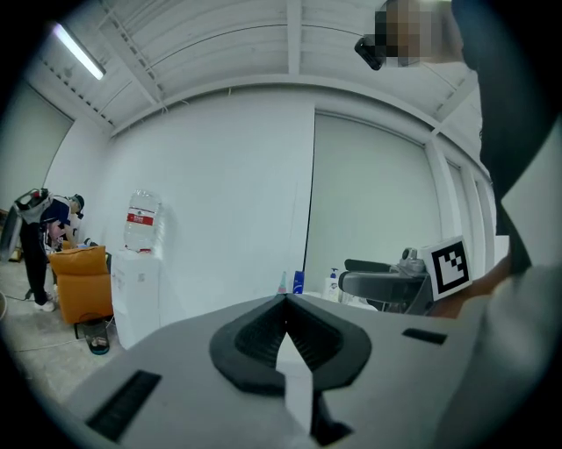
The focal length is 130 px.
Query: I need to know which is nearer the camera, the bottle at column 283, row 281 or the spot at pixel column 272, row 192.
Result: The bottle at column 283, row 281
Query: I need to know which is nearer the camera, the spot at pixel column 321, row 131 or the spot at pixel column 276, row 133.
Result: The spot at pixel column 276, row 133
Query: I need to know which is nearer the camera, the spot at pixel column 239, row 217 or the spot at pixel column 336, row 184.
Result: The spot at pixel column 239, row 217
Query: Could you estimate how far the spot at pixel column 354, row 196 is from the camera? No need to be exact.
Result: 0.96 meters
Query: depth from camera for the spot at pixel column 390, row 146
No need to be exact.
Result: 1.05 meters
